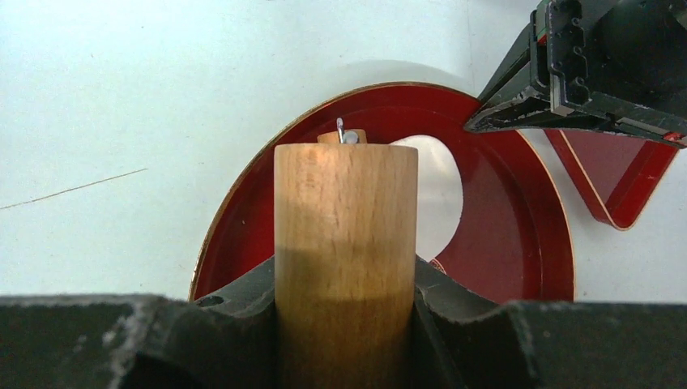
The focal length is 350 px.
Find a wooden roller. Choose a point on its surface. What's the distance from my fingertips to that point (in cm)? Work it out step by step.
Where the fingertips would meet: at (345, 236), depth ≈ 14.9 cm
Wooden roller: at (344, 203), depth ≈ 7.6 cm
Forward = object depth - fingertip depth = 7.6 - 14.9 = -7.3 cm
Right of the fingertips ≈ 0.0 cm
Down from the fingertips ≈ -1.6 cm
Distance = √(forward² + right² + down²) = √((-7.3)² + 0.0² + (-1.6)²) = 7.5 cm
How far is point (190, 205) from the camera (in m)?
0.198
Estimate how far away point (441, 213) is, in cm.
25.5
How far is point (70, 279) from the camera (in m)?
0.175
